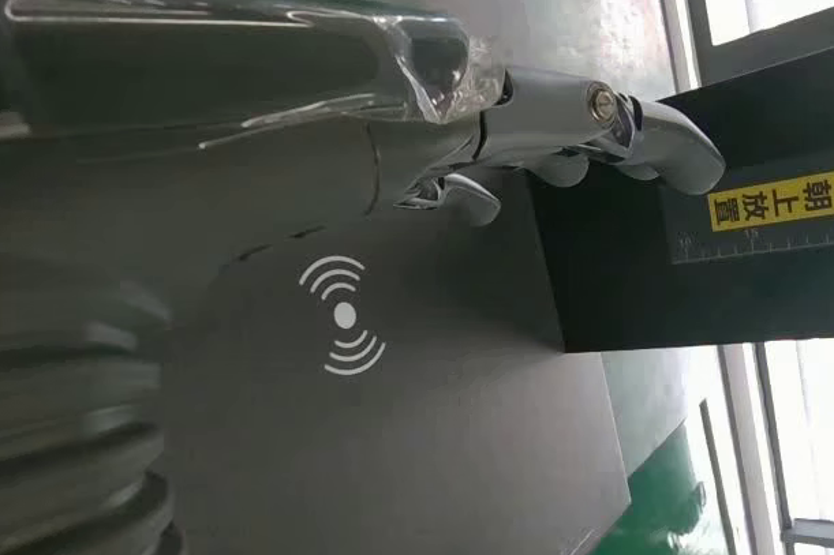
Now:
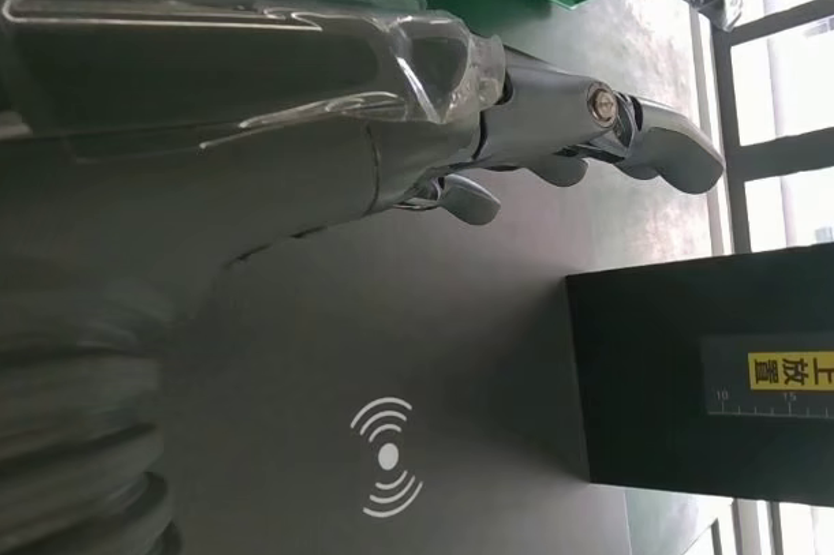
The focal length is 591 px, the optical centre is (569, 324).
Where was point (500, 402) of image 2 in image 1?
[461, 270]
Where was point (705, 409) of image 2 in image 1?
[669, 261]
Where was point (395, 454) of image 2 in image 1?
[352, 314]
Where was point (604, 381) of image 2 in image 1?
[568, 248]
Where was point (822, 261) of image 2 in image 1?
[769, 85]
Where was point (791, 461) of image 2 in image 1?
[757, 299]
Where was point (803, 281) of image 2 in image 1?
[756, 110]
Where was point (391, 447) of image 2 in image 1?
[346, 307]
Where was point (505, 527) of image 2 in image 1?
[480, 392]
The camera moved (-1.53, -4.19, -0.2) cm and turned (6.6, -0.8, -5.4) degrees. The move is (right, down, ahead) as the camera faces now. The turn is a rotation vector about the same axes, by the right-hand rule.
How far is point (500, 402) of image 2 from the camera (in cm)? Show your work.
Same point in image 1: (461, 270)
Lens distortion: small
With the camera's turn undone = (461, 270) rotated by (-6.6, 0.8, 5.4) degrees = (472, 329)
Disparity in y = 329 − 402 = -73 px
Pixels from centre = 329 − 324 = 5 px
Depth = (focal length × move down − pixels from centre × move ahead) / disparity = (591 × (-4.19) − 5 × (-0.2)) / (-73) = (-2476.29 − (-1)) / (-73) = -2475.29 / (-73) = 33.9 cm
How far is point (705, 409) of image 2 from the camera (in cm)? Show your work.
Same point in image 1: (669, 261)
Lens distortion: small
With the camera's turn undone = (669, 261) rotated by (-6.6, 0.8, 5.4) degrees = (679, 339)
Disparity in y = 339 − 409 = -70 px
Pixels from centre = 339 − 324 = 15 px
Depth = (focal length × move down − pixels from centre × move ahead) / disparity = (591 × (-4.19) − 15 × (-0.2)) / (-70) = (-2476.29 − (-3)) / (-70) = -2473.29 / (-70) = 35.3 cm
